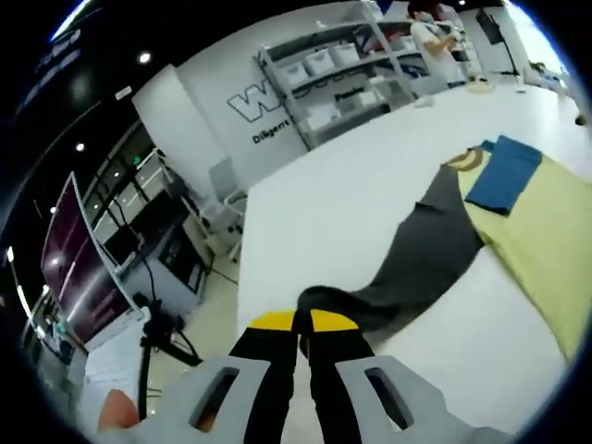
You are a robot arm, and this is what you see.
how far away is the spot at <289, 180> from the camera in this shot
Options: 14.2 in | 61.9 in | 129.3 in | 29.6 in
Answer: 29.6 in
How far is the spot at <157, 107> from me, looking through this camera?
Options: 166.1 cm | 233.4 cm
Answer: 166.1 cm
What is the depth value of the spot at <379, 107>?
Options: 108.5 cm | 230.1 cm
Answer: 230.1 cm
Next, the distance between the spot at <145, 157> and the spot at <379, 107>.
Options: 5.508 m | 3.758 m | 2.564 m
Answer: 3.758 m
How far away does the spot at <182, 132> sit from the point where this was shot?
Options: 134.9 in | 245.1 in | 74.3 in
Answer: 74.3 in
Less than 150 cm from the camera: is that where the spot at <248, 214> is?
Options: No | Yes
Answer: Yes
